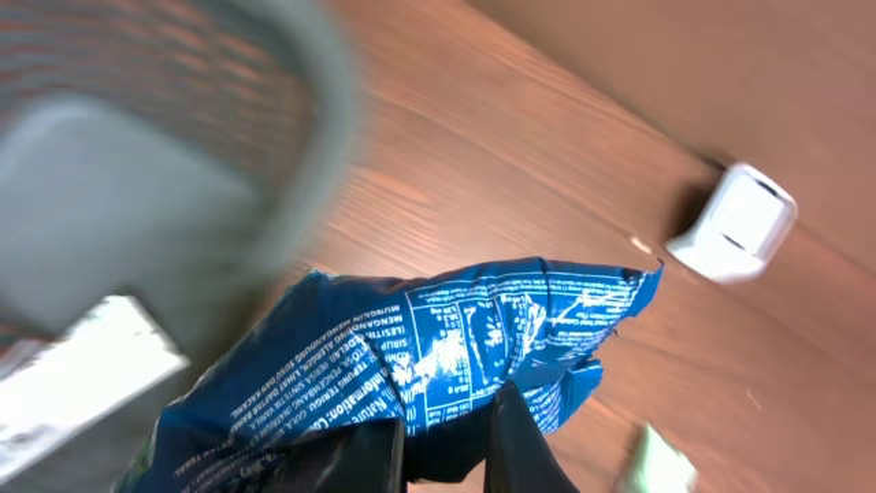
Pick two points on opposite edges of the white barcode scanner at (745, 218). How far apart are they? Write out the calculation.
Actual size ≈ 14.1 cm
Opposite edges: (700, 274), (774, 184)
Size in pixels = √((774 − 700)² + (274 − 184)²) = 117 px
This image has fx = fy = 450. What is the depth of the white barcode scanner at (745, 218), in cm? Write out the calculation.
Depth = focal length × actual size ÷ size in pixels = 450 × 14.1 ÷ 117 = 54.2 cm
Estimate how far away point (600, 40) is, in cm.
55.1
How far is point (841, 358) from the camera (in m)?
0.675
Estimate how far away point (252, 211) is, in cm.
41.6
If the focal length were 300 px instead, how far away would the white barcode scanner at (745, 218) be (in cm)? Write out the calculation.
Depth = focal length × actual size ÷ size in pixels = 300 × 14.1 ÷ 117 = 36.2 cm
